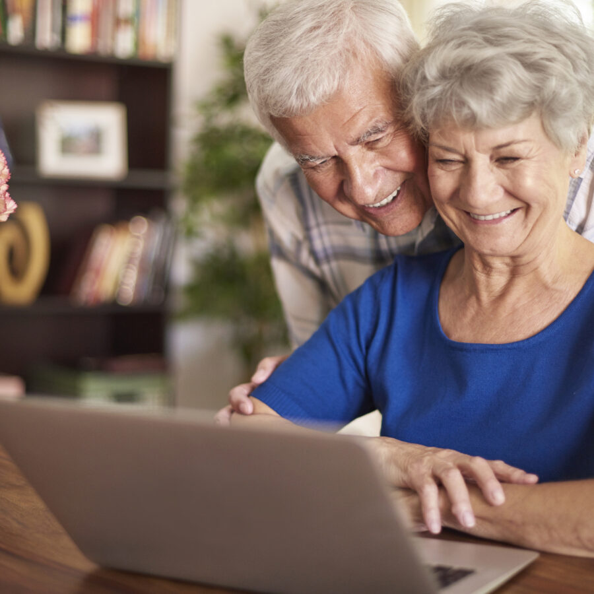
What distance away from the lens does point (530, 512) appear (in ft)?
2.95

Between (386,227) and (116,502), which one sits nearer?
(116,502)

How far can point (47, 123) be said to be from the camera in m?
3.39

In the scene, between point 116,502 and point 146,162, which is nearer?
point 116,502

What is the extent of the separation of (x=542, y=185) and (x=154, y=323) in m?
2.72

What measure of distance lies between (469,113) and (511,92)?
62 millimetres

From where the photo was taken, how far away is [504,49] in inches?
43.9

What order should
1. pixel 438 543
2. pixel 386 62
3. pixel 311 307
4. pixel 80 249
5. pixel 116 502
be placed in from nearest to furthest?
pixel 116 502 < pixel 438 543 < pixel 386 62 < pixel 311 307 < pixel 80 249

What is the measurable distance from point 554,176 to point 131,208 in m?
2.77

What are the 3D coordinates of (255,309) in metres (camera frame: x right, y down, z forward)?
(-0.20, 0.06, 3.95)

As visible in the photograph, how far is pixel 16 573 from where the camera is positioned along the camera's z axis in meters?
0.78

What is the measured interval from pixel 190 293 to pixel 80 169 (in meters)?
0.84

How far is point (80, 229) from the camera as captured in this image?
144 inches

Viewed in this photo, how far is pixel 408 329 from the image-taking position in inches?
54.1

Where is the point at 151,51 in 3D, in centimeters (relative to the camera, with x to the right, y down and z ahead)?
(-61, -103, 348)

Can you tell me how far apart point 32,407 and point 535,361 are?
742mm

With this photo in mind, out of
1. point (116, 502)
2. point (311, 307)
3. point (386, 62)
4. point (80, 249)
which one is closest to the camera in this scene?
point (116, 502)

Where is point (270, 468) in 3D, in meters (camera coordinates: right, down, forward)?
(-0.02, 0.13, 0.63)

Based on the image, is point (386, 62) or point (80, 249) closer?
point (386, 62)

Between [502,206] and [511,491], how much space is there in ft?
1.39

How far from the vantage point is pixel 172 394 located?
364 cm

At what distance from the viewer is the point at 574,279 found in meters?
1.21

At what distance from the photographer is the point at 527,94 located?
1098 mm
